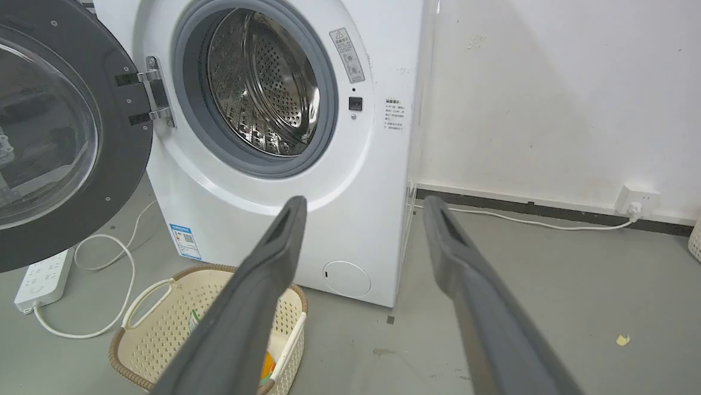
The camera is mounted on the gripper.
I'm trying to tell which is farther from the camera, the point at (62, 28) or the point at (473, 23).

point at (473, 23)

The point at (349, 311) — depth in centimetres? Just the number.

70.6

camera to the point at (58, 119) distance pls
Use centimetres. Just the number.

44.6

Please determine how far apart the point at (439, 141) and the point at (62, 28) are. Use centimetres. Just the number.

93.8

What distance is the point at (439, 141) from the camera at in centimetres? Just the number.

98.9

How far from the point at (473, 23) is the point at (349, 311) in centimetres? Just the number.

84.2

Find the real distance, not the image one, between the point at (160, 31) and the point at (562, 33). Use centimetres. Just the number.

95.5

